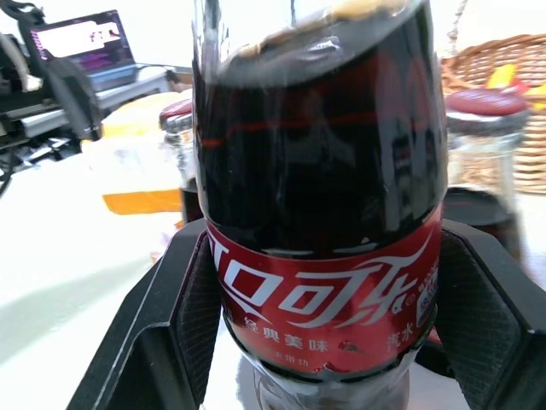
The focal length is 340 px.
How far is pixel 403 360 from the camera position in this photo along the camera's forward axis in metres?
0.07

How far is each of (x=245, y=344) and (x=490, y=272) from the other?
0.166ft

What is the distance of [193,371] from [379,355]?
0.118 ft

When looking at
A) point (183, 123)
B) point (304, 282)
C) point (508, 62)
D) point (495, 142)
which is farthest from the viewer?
point (508, 62)

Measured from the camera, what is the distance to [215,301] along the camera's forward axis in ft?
0.25

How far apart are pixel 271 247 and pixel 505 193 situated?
0.13 meters

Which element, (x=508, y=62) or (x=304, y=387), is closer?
(x=304, y=387)

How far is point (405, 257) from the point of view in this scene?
59mm

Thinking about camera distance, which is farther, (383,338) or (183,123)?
(183,123)

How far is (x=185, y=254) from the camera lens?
2.74 inches

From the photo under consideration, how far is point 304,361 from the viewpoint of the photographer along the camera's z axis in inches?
2.58

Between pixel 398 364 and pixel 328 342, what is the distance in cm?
1.9

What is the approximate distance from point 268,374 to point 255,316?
16mm

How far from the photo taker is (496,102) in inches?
4.73

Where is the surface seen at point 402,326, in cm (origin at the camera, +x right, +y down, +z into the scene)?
(2.6, 2.4, 6.5)

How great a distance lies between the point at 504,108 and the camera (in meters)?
0.12

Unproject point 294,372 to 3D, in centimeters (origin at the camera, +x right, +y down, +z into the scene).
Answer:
(0.5, 3.4, 6.7)

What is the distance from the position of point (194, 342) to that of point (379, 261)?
0.04 metres

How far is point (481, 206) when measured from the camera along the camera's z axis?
13.9 centimetres

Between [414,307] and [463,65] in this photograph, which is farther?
[463,65]

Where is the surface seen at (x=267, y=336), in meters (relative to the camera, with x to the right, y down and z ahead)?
(-0.001, 0.026, 0.066)

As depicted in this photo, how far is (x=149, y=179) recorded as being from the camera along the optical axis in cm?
39.9

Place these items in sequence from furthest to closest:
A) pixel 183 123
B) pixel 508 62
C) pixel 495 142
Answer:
pixel 508 62, pixel 183 123, pixel 495 142
